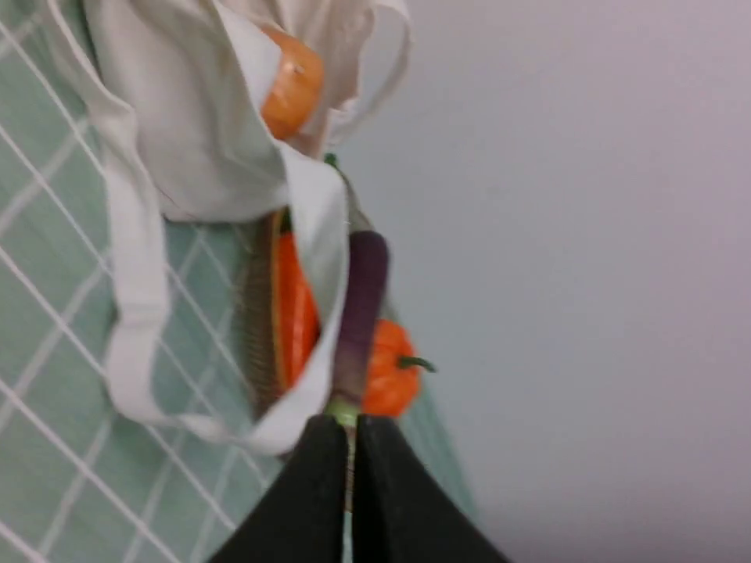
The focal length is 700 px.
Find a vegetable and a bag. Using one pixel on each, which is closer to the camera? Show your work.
Vegetable: pixel (293, 82), depth ~ 35.1 cm
Bag: pixel (188, 132), depth ~ 31.9 cm
Compare the depths: 31.9 < 35.1
Answer: bag
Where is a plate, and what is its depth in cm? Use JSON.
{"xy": [258, 313], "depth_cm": 42.8}
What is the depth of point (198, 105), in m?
0.309
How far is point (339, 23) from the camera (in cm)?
41.9
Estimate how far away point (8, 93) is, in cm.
27.7
